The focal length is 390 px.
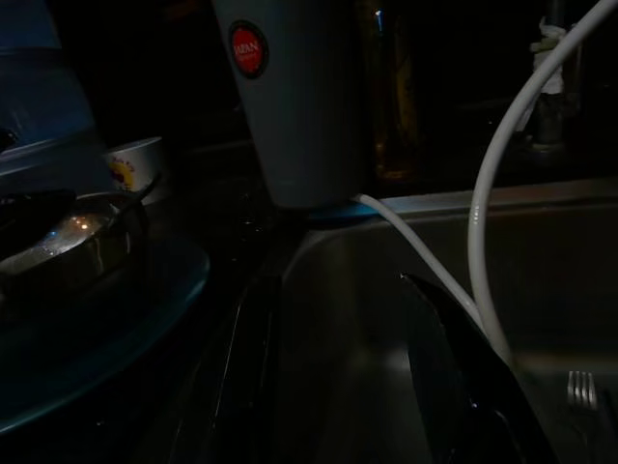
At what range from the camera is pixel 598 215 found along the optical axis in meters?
0.36

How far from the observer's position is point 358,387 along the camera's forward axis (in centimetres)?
44.5

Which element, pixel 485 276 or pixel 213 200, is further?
pixel 213 200

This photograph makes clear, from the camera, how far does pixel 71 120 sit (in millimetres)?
542

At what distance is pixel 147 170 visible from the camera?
552mm

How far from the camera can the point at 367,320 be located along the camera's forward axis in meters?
0.45

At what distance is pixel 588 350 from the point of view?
418 millimetres

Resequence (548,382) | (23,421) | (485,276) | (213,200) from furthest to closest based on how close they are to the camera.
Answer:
(213,200) > (548,382) > (485,276) > (23,421)

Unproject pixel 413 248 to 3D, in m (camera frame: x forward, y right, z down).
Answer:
(0.419, 0.117, 0.026)

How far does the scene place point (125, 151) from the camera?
1.761 feet

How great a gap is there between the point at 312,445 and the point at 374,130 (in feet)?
1.07

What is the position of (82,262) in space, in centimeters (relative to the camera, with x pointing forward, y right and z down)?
(22.0, -12.7, 2.2)

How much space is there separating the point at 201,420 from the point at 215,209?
0.43 meters

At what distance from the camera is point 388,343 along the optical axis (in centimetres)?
46.7

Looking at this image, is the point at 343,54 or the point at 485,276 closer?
the point at 485,276

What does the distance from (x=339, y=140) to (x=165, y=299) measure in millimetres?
226

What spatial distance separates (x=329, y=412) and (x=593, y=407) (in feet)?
0.88

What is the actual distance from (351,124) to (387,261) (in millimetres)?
153

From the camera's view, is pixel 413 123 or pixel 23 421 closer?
pixel 23 421

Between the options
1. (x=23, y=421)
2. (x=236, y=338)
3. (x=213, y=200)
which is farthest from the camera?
(x=213, y=200)

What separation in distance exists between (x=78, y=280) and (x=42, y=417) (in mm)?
70

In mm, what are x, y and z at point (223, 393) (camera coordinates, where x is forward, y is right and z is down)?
(64, -14, 28)

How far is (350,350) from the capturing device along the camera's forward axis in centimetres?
45.1
